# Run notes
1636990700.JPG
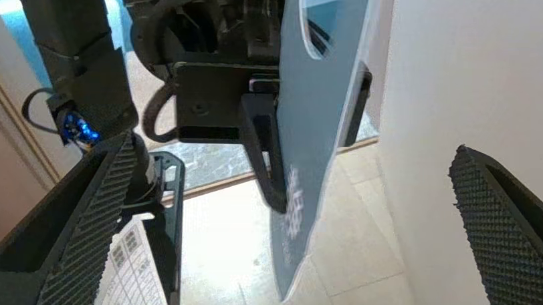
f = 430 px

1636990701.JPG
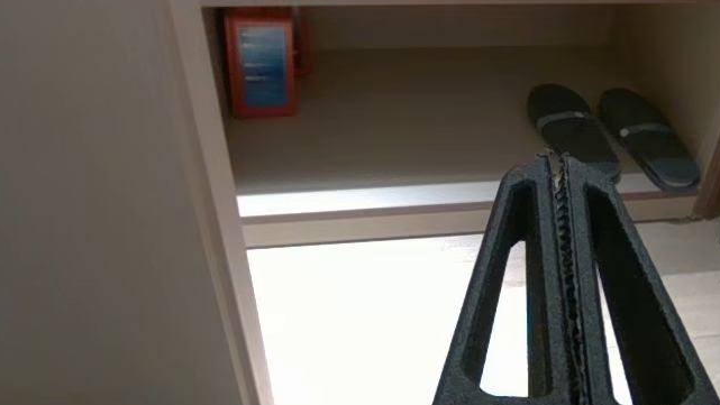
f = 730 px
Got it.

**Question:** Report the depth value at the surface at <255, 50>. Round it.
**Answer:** Close to 127cm.

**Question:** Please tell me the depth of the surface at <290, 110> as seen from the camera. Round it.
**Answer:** It's about 135cm away.

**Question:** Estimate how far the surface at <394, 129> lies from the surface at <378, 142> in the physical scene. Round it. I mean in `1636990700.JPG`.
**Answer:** approx 22cm

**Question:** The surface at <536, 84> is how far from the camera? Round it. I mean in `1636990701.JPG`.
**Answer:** Approximately 138cm.

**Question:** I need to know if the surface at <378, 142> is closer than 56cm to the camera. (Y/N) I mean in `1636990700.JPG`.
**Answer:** N

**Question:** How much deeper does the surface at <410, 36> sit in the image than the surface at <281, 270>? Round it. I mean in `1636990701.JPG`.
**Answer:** Around 33cm deeper.

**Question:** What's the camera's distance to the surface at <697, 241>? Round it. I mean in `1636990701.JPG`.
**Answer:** It's about 115cm away.

